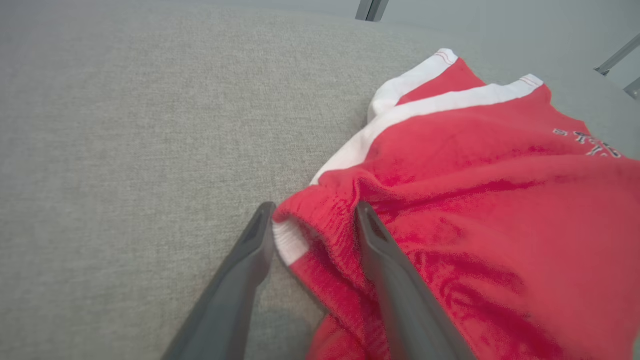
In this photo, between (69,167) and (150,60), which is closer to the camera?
(69,167)

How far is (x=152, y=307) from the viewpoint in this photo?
0.277 ft

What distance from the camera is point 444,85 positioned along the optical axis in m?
0.193

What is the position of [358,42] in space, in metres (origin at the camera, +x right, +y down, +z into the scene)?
(0.035, -0.135, 0.218)

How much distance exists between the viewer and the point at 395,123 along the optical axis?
0.133 m

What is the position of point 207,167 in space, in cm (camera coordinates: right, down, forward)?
(-5.4, -1.2, 11.6)

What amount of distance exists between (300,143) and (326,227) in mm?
58

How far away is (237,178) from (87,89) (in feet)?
0.329

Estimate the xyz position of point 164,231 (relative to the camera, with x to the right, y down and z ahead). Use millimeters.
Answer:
(-63, 16, 98)

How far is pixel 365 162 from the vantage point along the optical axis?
0.118 metres

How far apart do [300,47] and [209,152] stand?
12.3 centimetres

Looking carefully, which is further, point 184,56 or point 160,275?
point 184,56

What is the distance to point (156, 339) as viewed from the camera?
0.263 ft

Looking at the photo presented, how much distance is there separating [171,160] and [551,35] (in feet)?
3.322

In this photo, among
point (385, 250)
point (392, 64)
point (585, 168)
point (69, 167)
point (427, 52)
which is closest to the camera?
point (385, 250)

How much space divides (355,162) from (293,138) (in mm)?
38

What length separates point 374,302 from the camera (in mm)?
93

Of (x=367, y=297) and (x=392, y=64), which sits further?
(x=392, y=64)

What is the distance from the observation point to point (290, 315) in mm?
93

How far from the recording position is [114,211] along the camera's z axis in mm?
98

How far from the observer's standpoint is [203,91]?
142mm

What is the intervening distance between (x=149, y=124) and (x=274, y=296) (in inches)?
4.17

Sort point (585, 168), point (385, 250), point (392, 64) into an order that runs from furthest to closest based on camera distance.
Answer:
point (392, 64) → point (585, 168) → point (385, 250)
